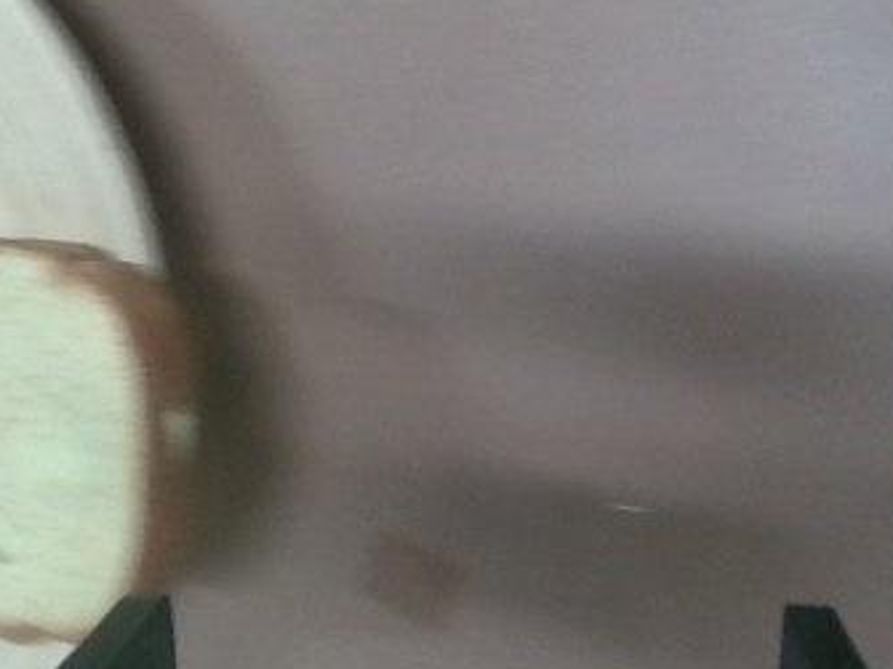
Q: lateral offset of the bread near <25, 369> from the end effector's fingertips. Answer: left 13.1 centimeters
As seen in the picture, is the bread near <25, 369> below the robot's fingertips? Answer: no
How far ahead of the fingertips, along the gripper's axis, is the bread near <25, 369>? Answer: ~11.7 centimeters
